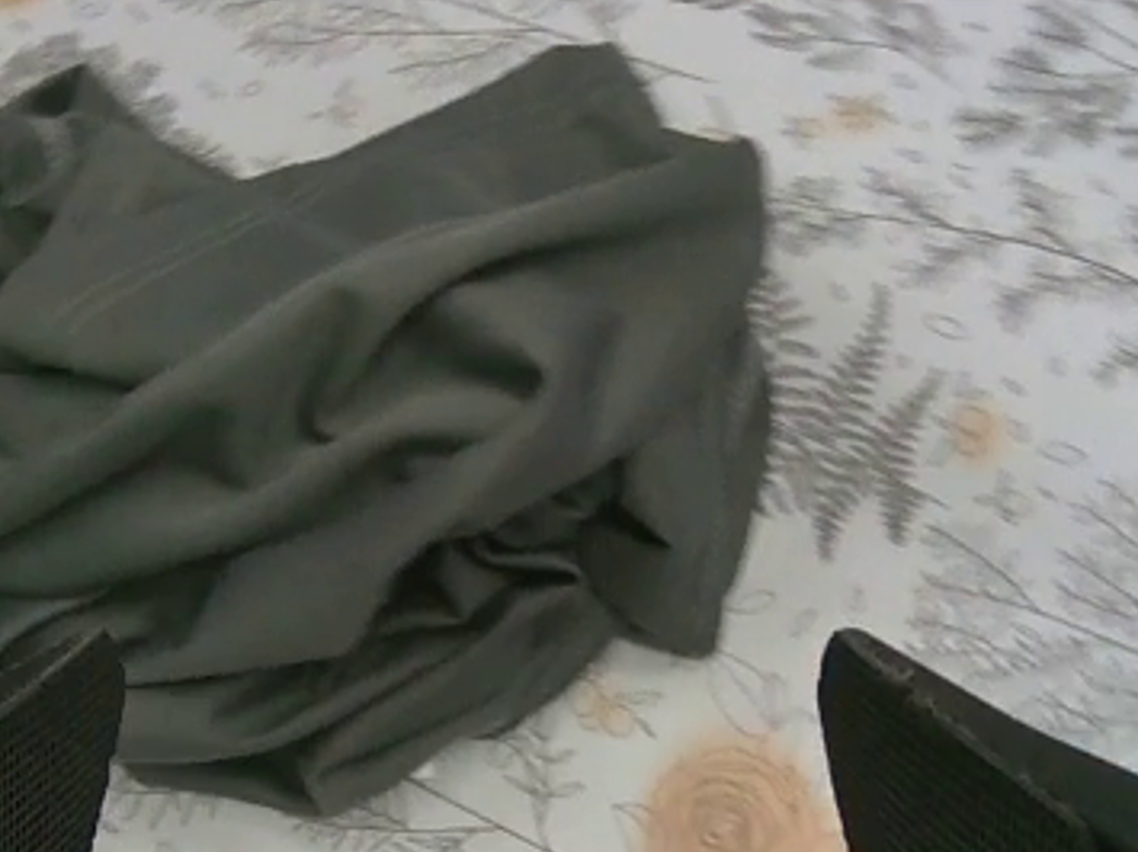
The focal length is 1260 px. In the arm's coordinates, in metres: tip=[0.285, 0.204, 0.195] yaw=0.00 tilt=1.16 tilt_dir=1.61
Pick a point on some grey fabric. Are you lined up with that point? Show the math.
Grey fabric: at (360, 434)
Where the gripper would land if it went straight down: (539, 768)
Gap right in the picture ≈ -0.032 m
Gap up in the picture ≈ 0.061 m
Picture right, in the arm's axes = (cos(yaw), sin(yaw)) = (cos(0.00), sin(0.00)) = (1.000, 0.000)
Picture up, in the arm's axes = (-sin(yaw), cos(yaw)) = (0.000, 1.000)
Move = gap right * picture right + gap up * picture up = -0.032 * (1.000, 0.000) + 0.061 * (0.000, 1.000) = (-0.032, 0.061) m
Goal = tip + move = (0.285, 0.204) + (-0.032, 0.061) = (0.253, 0.265) m
Distance to move = sqrt((-0.032)^2 + 0.061^2) = 0.069 m
Lined up (within 0.02 m)? 0.069 >= 0.02, so no
